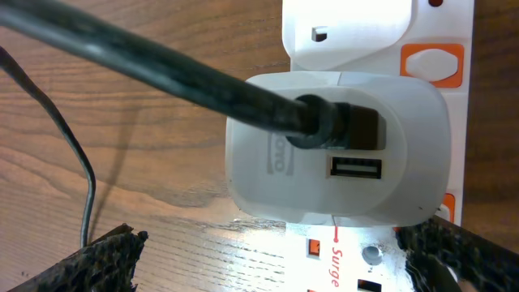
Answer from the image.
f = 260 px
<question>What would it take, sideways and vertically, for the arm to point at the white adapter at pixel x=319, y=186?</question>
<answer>Needs 1.9 cm right and 2.8 cm up to point at the white adapter at pixel x=319, y=186.</answer>
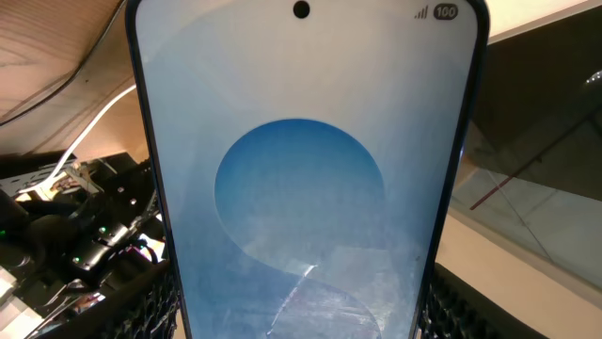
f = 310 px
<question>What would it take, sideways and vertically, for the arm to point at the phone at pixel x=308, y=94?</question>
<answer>Needs 0.2 cm right and 5.6 cm up to point at the phone at pixel x=308, y=94.</answer>
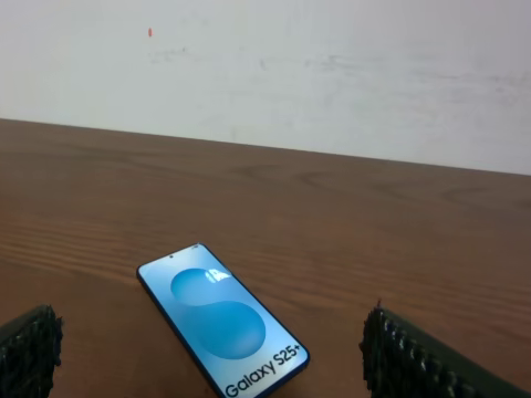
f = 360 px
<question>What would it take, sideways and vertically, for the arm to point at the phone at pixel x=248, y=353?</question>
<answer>Needs 2.5 cm right and 15.0 cm down to point at the phone at pixel x=248, y=353.</answer>
